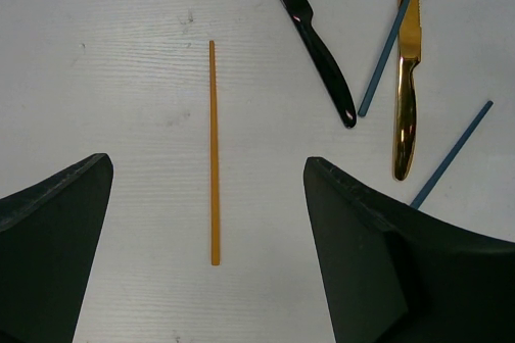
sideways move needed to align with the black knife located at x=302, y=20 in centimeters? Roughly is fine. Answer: 7 to the right
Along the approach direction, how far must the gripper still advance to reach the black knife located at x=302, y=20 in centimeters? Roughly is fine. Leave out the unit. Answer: 20
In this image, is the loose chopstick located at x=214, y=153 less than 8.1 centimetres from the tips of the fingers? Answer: no
